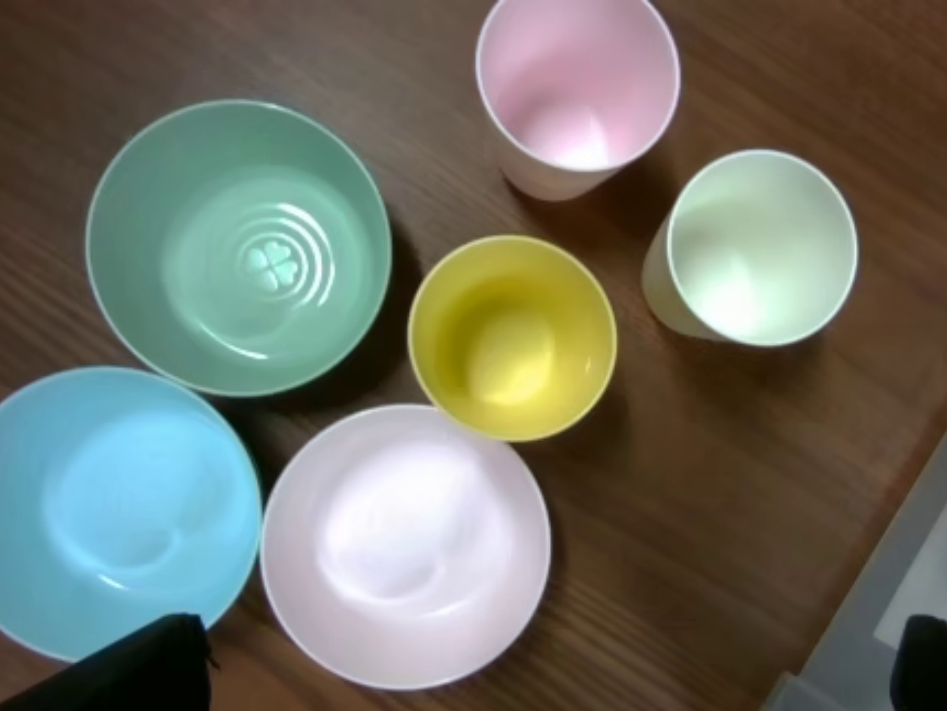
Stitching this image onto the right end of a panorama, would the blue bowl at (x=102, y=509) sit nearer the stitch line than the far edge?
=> yes
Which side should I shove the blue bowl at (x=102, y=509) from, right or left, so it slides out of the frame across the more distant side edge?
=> left
